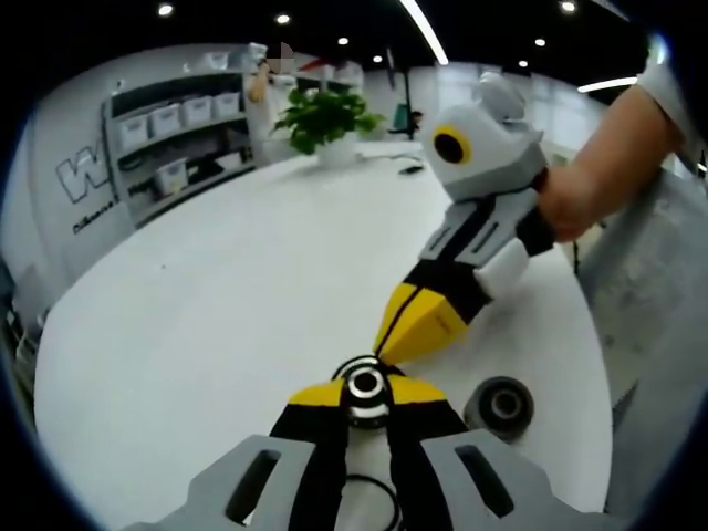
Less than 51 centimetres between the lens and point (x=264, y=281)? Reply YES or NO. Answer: YES
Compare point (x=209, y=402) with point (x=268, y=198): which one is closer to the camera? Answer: point (x=209, y=402)
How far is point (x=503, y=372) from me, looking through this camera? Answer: around 13.1 centimetres
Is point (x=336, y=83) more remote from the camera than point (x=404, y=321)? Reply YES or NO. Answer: YES
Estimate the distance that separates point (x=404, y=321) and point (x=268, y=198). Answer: around 53.1 centimetres
